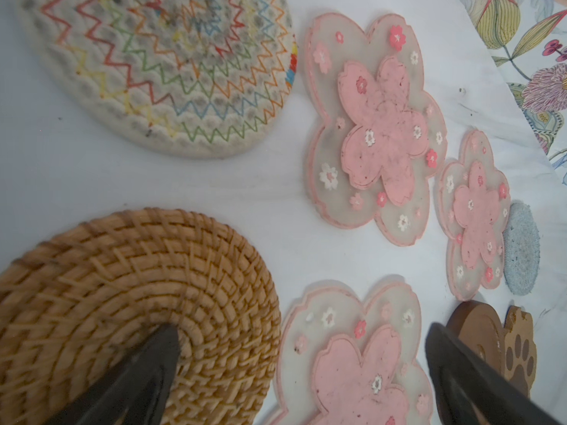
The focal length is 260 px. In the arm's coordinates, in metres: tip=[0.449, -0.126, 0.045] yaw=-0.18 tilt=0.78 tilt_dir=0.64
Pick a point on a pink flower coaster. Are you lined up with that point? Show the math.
Pink flower coaster: at (378, 145)
Spot straight below the gripper: (261, 314)
Gap right in the image: about 0.085 m
Gap up in the image: about 0.087 m
Image right, in the arm's axes = (cos(yaw), sin(yaw)) = (cos(-0.18), sin(-0.18)) = (0.984, -0.179)
Image up, in the arm's axes = (-sin(yaw), cos(yaw)) = (0.179, 0.984)
Move = gap right * image right + gap up * image up = 0.085 * (0.984, -0.179) + 0.087 * (0.179, 0.984) = (0.099, 0.070) m
Target = tip + move = (0.449, -0.126) + (0.099, 0.070) = (0.548, -0.056) m
Distance to move = sqrt(0.099^2 + 0.070^2) = 0.121 m
Lined up (within 0.02 m)? 0.121 >= 0.02, so no
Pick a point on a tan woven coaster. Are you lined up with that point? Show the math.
Tan woven coaster: at (144, 269)
Spot straight below the gripper: (261, 314)
Gap right in the image: about -0.048 m
Gap up in the image: about 0.025 m
Image right, in the arm's axes = (cos(yaw), sin(yaw)) = (cos(-0.18), sin(-0.18)) = (0.984, -0.179)
Image up, in the arm's axes = (-sin(yaw), cos(yaw)) = (0.179, 0.984)
Move = gap right * image right + gap up * image up = -0.048 * (0.984, -0.179) + 0.025 * (0.179, 0.984) = (-0.043, 0.033) m
Target = tip + move = (0.449, -0.126) + (-0.043, 0.033) = (0.406, -0.093) m
Distance to move = sqrt((-0.043)^2 + 0.033^2) = 0.054 m
Lined up (within 0.02 m)? 0.054 >= 0.02, so no
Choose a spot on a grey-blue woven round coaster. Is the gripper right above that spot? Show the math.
Grey-blue woven round coaster: at (520, 232)
Spot straight below the gripper: (261, 314)
Gap right in the image: about 0.342 m
Gap up in the image: about 0.022 m
Image right, in the arm's axes = (cos(yaw), sin(yaw)) = (cos(-0.18), sin(-0.18)) = (0.984, -0.179)
Image up, in the arm's axes = (-sin(yaw), cos(yaw)) = (0.179, 0.984)
Move = gap right * image right + gap up * image up = 0.342 * (0.984, -0.179) + 0.022 * (0.179, 0.984) = (0.340, -0.040) m
Target = tip + move = (0.449, -0.126) + (0.340, -0.040) = (0.789, -0.166) m
Distance to move = sqrt(0.340^2 + (-0.040)^2) = 0.342 m
Lined up (within 0.02 m)? 0.342 >= 0.02, so no
